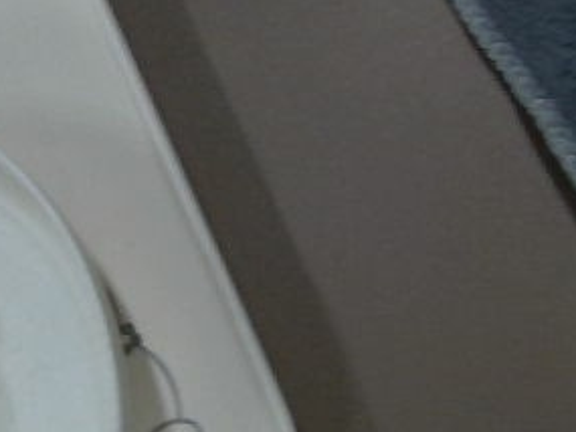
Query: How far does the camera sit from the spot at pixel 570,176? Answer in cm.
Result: 24
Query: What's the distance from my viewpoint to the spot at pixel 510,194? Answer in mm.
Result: 243
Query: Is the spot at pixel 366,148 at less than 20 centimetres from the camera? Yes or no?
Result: no
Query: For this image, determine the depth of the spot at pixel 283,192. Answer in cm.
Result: 26
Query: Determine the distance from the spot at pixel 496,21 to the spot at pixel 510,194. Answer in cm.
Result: 5
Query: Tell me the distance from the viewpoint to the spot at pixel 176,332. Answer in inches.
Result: 11
